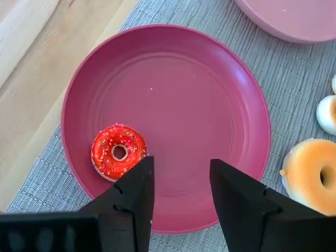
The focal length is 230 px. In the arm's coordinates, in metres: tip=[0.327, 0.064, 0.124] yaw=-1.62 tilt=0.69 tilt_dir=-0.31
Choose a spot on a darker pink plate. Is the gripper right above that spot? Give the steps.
Darker pink plate: pixel (205, 84)
Going straight down, the gripper lands at: (149, 185)
Error right in the image ≈ 0.060 m
Error up in the image ≈ 0.114 m
Image right, in the arm's axes = (cos(yaw), sin(yaw)) = (cos(-1.62), sin(-1.62)) = (-0.049, -0.999)
Image up, in the arm's axes = (-sin(yaw), cos(yaw)) = (0.999, -0.049)
Move = error right × image right + error up × image up = 0.060 × (-0.049, -0.999) + 0.114 × (0.999, -0.049) = (0.111, -0.066) m
Goal = tip + move = (0.327, 0.064) + (0.111, -0.066) = (0.438, -0.002) m
Distance to move = √(0.111² + (-0.066)²) = 0.129 m
Lined up (within 0.02 m)? 0.129 ≥ 0.02, so no
